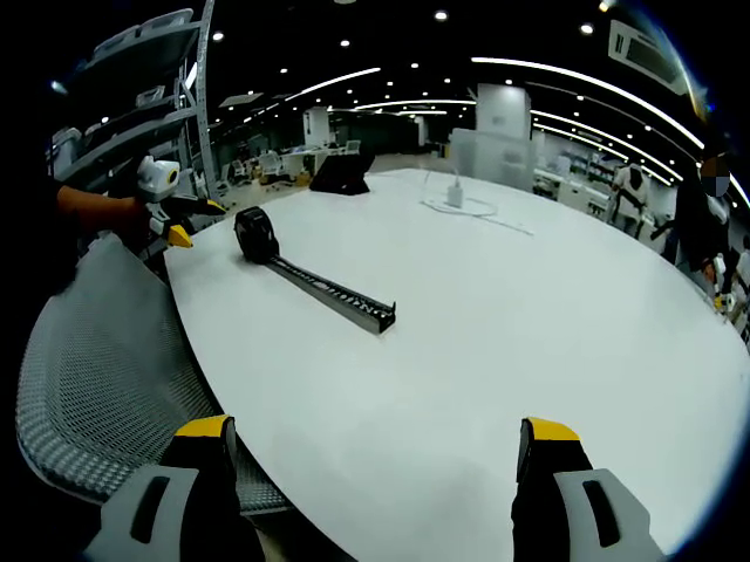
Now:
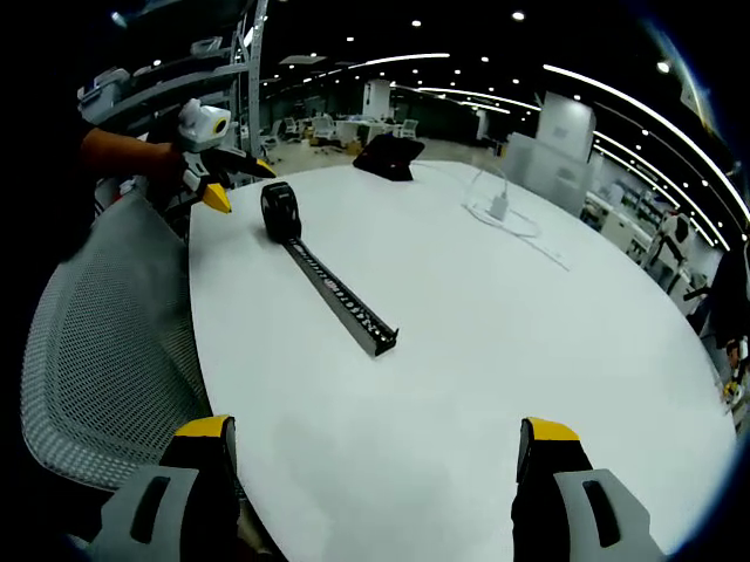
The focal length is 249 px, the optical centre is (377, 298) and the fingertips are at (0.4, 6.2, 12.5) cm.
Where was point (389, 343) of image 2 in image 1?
[390, 318]
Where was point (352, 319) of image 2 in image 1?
[348, 307]
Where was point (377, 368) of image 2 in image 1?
[382, 344]
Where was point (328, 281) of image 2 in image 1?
[317, 283]
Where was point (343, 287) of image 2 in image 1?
[333, 284]
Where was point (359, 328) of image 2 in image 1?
[357, 313]
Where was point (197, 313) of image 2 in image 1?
[194, 337]
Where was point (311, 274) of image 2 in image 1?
[298, 282]
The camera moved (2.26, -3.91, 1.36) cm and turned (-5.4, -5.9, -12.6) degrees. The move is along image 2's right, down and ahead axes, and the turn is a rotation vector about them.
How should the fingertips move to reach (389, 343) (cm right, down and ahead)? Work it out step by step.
Same point in image 1: (390, 318)
Lens distortion: small
Without the rotation = (390, 318) rotated by (5.4, 5.9, 12.6) degrees = (414, 300)
Disparity in y = 300 − 343 = -43 px
Pixels from centre = 300 − 298 = 2 px
Depth = (focal length × move down − pixels from centre × move ahead) / disparity = (249 × (-3.91) − 2 × 1.36) / (-43) = (-973.59 − 2.72) / (-43) = -976.31 / (-43) = 22.7 cm
Right of the camera = (x − centre x) × depth / focal length = (389 − 377) × 22.7 / 249 = 1.1 cm
Down from the camera = (y − centre y) × depth / focal length = (343 − 298) × 22.7 / 249 = 4.1 cm
From the fingertips = (right, down, depth) − fingertips = (1.1, 4.1, 22.7) − (0.4, 6.2, 12.5) = (0.7, -2.1, 10.2) cm
Would closing now pinch that exact spot? no
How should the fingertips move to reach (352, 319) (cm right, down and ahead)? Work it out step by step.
Same point in image 1: (348, 307)
Lens distortion: small
Without the rotation = (348, 307) rotated by (5.4, 5.9, 12.6) degrees = (375, 280)
Disparity in y = 280 − 319 = -39 px
Pixels from centre = 280 − 298 = -18 px
Depth = (focal length × move down − pixels from centre × move ahead) / disparity = (249 × (-3.91) − (-18) × 1.36) / (-39) = (-973.59 − (-24.48)) / (-39) = -949.11 / (-39) = 24.3 cm
Right of the camera = (x − centre x) × depth / focal length = (352 − 377) × 24.3 / 249 = -2.4 cm
Down from the camera = (y − centre y) × depth / focal length = (319 − 298) × 24.3 / 249 = 2.0 cm
From the fingertips = (right, down, depth) − fingertips = (-2.4, 2.0, 24.3) − (0.4, 6.2, 12.5) = (-2.8, -4.2, 11.8) cm
Would closing now pinch that exact spot? no
